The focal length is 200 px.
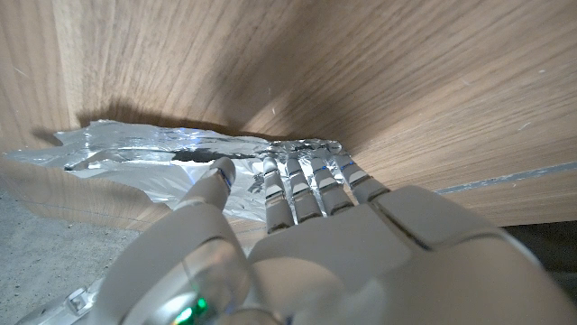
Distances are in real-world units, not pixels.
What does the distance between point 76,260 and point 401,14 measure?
1069 mm

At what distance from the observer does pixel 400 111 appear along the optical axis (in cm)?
15.2

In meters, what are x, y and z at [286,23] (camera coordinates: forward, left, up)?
(0.106, -0.001, 0.070)

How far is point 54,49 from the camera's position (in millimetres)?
128

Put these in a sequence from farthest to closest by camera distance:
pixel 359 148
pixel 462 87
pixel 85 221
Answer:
pixel 85 221
pixel 359 148
pixel 462 87

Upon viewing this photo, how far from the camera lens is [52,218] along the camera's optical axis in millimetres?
705

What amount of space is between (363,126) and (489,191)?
22.4 cm

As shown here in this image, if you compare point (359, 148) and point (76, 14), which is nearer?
point (76, 14)

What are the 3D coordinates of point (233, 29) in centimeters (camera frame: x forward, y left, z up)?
(11.0, 2.8, 7.0)

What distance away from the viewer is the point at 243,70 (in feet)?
0.430

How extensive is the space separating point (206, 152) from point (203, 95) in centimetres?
4.4

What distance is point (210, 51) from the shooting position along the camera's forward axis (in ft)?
0.400

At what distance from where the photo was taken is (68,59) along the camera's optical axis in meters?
0.134

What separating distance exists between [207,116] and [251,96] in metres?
0.048

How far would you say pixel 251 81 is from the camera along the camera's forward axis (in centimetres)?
13.8

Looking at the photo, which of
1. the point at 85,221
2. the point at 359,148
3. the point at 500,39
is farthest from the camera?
the point at 85,221

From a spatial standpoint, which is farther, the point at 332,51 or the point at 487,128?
the point at 487,128

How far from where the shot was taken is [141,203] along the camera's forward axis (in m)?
0.452

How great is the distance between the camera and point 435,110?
14.9 cm

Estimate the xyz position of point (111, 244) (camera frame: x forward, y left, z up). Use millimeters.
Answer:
(785, 677, -275)

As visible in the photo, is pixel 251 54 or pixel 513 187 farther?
pixel 513 187

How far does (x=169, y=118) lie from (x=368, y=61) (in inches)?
6.44

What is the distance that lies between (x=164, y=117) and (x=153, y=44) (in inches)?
2.69
